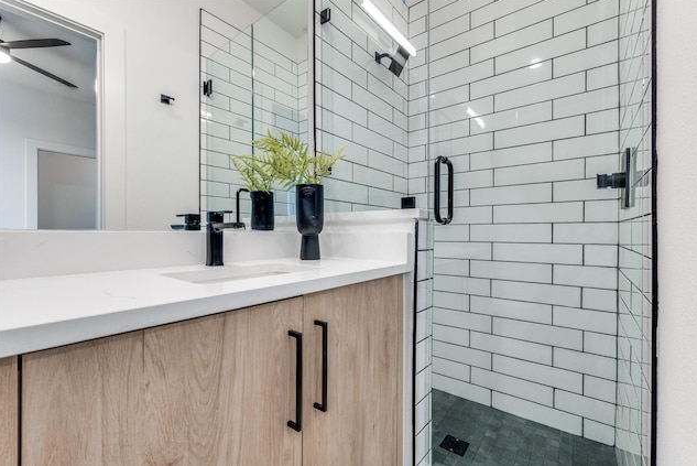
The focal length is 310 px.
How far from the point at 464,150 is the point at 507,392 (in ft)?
4.61

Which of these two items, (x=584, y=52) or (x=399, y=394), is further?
(x=584, y=52)

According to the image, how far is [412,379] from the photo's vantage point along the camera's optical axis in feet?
3.68

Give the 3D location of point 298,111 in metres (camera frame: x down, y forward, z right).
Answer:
(-0.59, 1.48, -0.24)

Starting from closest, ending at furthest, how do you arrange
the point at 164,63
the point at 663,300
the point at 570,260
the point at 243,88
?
the point at 663,300 → the point at 164,63 → the point at 243,88 → the point at 570,260

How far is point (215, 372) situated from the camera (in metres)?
0.53

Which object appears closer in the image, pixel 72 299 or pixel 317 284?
pixel 72 299

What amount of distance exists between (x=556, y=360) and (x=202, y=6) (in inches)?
88.5

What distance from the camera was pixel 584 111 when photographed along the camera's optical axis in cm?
151

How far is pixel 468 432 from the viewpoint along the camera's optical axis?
5.02 feet

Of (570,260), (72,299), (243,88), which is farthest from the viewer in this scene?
(570,260)

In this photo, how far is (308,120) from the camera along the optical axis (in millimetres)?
1500

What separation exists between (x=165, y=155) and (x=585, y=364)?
6.70 feet

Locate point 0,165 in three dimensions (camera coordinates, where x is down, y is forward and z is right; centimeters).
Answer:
(-16, 72, -82)

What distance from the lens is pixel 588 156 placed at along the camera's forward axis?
150 cm

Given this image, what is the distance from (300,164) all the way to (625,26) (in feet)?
4.68

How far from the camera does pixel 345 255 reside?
4.13ft

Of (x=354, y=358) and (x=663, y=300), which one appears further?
(x=354, y=358)

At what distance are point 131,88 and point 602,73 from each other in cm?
198

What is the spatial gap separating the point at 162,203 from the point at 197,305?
0.66 metres

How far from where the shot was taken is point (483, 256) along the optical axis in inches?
70.9

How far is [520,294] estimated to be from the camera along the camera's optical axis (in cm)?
168

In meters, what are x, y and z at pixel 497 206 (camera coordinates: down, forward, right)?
(-0.15, 1.75, 0.85)
